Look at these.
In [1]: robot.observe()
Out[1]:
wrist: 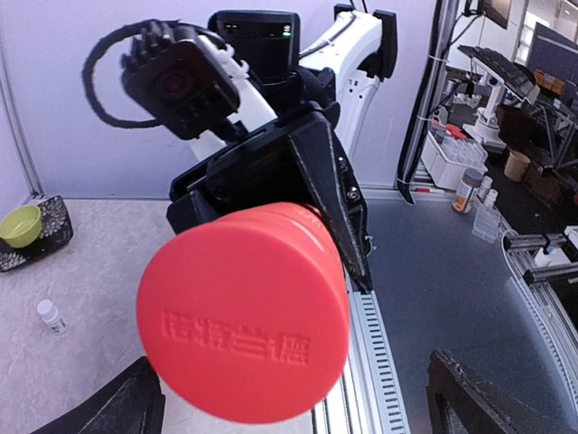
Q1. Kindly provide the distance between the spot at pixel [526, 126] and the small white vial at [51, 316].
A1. 4.15 m

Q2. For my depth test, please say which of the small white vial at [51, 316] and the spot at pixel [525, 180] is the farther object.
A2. the spot at pixel [525, 180]

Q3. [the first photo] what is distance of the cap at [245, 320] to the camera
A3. 0.06 m

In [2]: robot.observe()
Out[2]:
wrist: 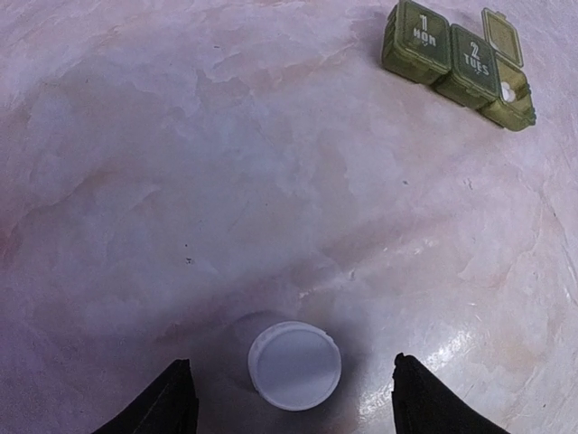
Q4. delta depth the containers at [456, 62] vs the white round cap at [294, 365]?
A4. 0.03 m

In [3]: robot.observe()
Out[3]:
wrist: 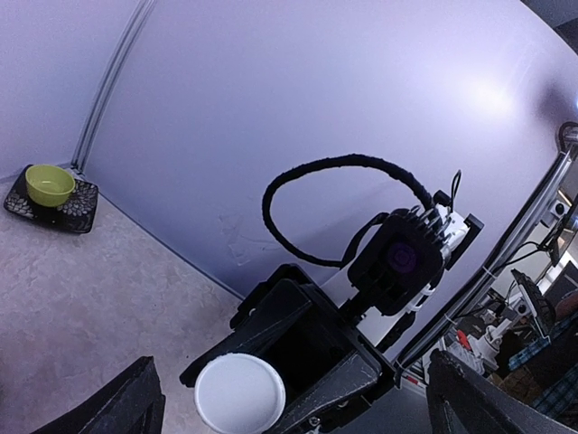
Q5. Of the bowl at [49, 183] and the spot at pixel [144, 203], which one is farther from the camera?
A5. the spot at pixel [144, 203]

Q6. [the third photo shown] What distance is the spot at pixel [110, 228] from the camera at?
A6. 0.62 m

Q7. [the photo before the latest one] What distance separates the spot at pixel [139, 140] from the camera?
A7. 0.11 m

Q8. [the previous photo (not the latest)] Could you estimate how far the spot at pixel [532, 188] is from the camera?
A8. 0.14 m

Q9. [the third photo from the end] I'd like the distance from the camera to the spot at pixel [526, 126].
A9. 2.87 m

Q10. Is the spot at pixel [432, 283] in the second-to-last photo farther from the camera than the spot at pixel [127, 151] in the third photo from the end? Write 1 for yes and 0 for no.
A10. 0

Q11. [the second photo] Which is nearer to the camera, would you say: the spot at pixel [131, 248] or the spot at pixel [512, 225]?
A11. the spot at pixel [131, 248]

